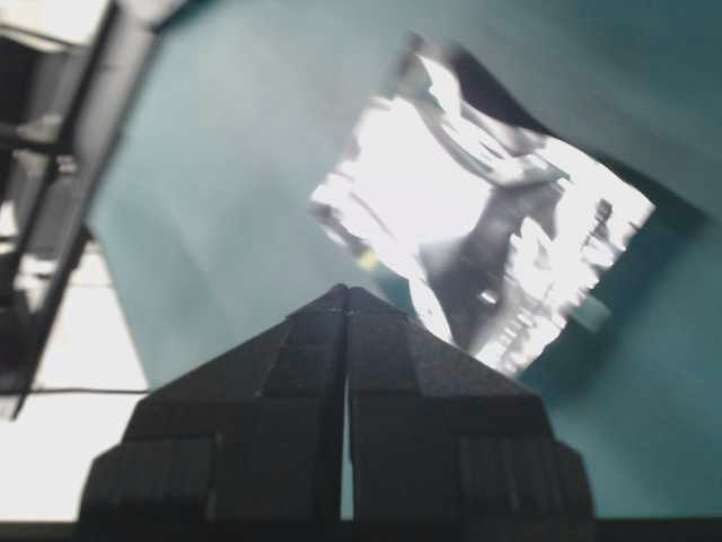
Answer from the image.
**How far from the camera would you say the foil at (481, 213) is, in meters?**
0.337

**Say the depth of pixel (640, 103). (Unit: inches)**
11.3

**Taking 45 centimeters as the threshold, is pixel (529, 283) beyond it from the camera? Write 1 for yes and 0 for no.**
0

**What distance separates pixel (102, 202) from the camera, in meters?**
0.705

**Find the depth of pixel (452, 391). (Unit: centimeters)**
9.2

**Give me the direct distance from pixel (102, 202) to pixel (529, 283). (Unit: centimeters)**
51.1

